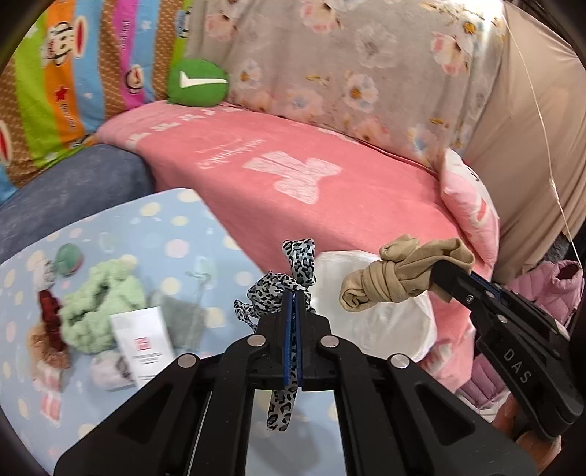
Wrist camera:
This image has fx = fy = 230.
nearer item, the spot at pixel <431, 333> vs the spot at pixel <240, 192> - the spot at pixel <431, 333>
z offset the spot at pixel <421, 226> from the spot at pixel <190, 242> - 14.7 cm
real distance the spot at pixel <421, 226> to the spot at pixel <190, 242> - 56.0 cm
closer to camera (the spot at pixel <432, 323> vs the spot at pixel <300, 142>) - the spot at pixel <432, 323>
the spot at pixel <154, 81> camera depth - 77.4 cm
spatial distance the spot at pixel <431, 333> to the spot at pixel <300, 142> - 72.5 cm
